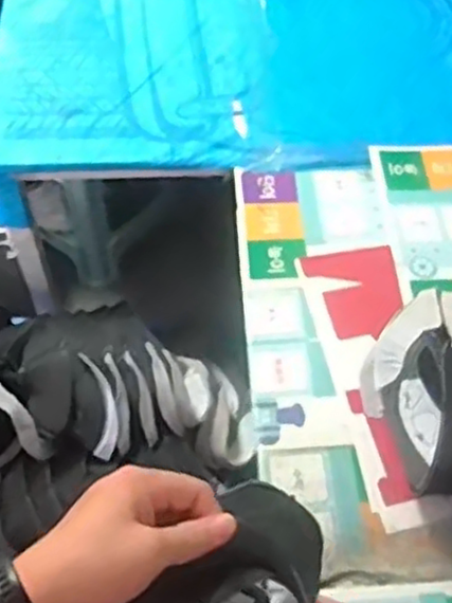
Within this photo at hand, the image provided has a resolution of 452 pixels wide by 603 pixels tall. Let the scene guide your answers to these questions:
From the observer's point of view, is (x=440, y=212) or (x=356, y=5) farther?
(x=356, y=5)

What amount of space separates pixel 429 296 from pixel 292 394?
218 millimetres

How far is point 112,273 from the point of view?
2.007m

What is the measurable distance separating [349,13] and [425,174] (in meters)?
0.441

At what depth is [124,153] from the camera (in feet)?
4.077

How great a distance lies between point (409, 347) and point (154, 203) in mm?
1109

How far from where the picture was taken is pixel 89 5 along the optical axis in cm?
145.5

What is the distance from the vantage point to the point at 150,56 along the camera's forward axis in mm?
1382

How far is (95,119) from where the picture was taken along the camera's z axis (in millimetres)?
1288

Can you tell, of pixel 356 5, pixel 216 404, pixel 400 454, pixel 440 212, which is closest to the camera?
pixel 400 454

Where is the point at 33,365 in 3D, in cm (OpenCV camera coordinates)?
(-30.5, 9.9, 124.1)

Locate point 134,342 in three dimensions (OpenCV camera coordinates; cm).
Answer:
(-15.5, 6.8, 132.6)

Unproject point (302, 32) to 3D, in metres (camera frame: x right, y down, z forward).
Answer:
(0.147, -0.521, 1.417)

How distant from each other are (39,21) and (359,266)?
783 millimetres

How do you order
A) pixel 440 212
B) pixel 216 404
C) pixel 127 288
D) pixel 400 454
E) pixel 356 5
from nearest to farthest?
pixel 400 454 < pixel 440 212 < pixel 216 404 < pixel 356 5 < pixel 127 288

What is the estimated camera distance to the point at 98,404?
47.67 inches

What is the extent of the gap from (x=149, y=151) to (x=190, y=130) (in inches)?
3.21

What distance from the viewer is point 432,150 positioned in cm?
122.9

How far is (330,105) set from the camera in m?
1.300

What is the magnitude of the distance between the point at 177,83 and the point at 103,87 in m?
0.131

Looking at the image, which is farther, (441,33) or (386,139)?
(441,33)

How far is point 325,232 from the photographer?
114.5cm

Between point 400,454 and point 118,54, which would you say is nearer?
point 400,454
